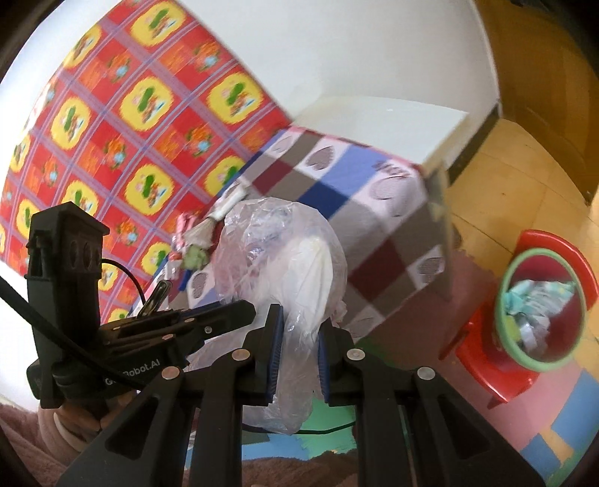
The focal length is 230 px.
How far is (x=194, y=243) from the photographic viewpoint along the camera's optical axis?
394 millimetres

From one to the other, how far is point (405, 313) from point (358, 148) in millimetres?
771

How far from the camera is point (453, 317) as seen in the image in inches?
28.33

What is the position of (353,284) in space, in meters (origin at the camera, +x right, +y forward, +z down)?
(0.062, 0.264, 0.039)

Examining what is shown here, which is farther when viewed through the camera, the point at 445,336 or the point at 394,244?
the point at 445,336

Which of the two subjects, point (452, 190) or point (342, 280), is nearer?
point (342, 280)

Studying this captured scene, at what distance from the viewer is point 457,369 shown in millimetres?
612

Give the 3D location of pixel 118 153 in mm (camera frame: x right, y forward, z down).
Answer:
(-410, 362, -220)

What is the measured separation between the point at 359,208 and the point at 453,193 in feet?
3.38

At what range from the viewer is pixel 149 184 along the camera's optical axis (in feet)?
1.45

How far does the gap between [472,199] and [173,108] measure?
1.22m

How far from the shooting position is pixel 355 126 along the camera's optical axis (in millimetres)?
335

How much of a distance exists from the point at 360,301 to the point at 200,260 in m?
0.27

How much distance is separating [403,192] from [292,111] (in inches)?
16.34

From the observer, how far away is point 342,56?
45.2 centimetres

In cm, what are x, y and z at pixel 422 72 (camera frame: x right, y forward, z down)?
(44.8, 56.2, -65.6)

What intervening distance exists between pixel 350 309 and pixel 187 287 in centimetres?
29.4

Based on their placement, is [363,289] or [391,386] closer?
[391,386]

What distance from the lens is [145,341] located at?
0.10m

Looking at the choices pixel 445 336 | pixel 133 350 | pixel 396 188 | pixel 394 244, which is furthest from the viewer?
pixel 445 336

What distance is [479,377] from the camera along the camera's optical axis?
1.287 ft

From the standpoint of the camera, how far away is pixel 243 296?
0.481 ft

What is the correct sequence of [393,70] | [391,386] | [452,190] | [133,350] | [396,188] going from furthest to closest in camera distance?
[452,190] → [393,70] → [396,188] → [133,350] → [391,386]
